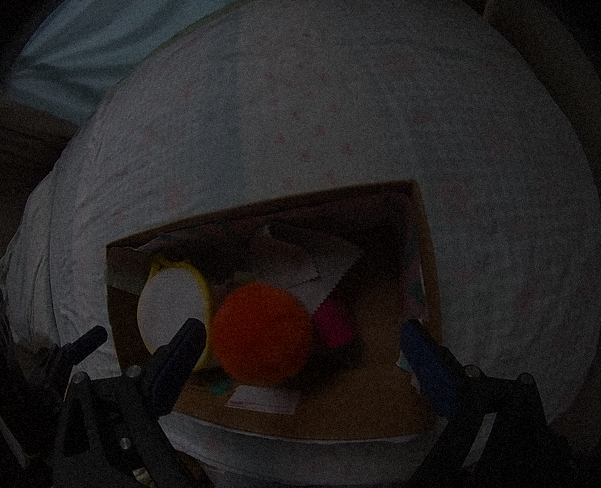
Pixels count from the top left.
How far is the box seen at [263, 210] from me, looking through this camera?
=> The box seen at [263, 210] sits about 15.0 centimetres away.
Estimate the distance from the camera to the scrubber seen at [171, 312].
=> 18.8 centimetres from the camera.
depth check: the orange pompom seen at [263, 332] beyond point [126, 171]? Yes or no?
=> no
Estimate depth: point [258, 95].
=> Maybe 25.8 centimetres.
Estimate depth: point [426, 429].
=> Around 10.2 centimetres.
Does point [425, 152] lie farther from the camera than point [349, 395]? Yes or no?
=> yes
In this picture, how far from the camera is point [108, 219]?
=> Point [108, 219] sits about 34.0 centimetres away.
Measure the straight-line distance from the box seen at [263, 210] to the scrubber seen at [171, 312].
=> Best guess: 13.3 centimetres.
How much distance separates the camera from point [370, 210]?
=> 16.1 centimetres, roughly.
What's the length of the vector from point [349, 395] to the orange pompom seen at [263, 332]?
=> About 9.5 centimetres.
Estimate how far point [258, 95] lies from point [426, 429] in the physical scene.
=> Somewhere around 39.5 centimetres.
